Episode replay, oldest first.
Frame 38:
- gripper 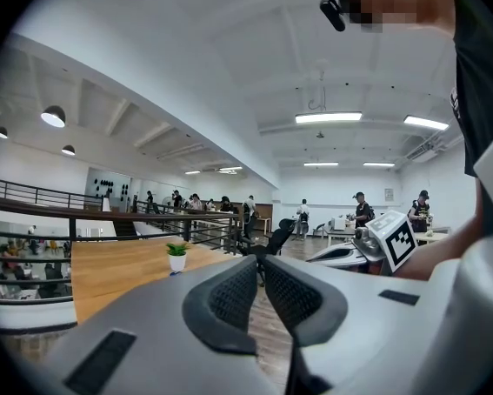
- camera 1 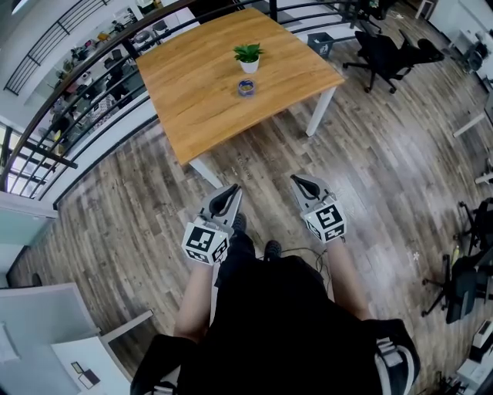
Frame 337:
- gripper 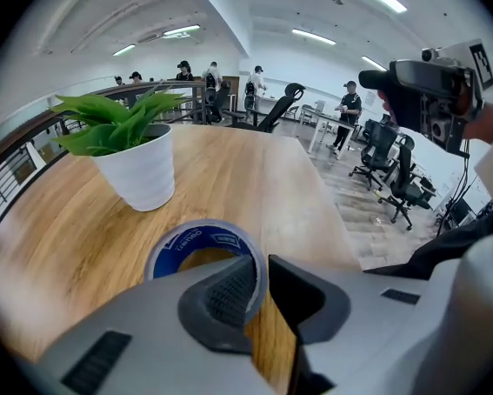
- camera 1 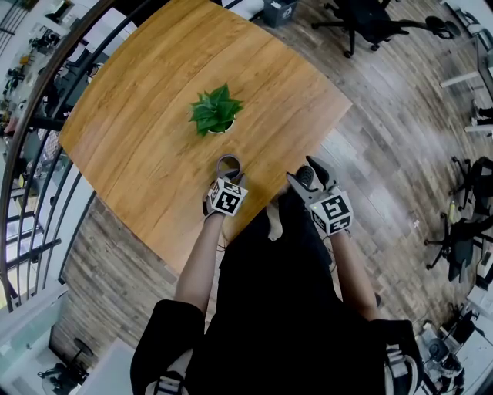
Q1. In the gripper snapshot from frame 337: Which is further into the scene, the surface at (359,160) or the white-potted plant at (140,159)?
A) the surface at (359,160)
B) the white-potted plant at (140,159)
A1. A

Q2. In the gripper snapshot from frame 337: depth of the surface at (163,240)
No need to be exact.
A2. 0.1 meters

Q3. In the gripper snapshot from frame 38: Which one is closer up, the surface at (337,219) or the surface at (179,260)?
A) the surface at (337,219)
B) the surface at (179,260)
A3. B

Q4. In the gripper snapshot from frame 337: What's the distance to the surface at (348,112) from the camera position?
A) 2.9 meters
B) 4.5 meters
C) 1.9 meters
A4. C

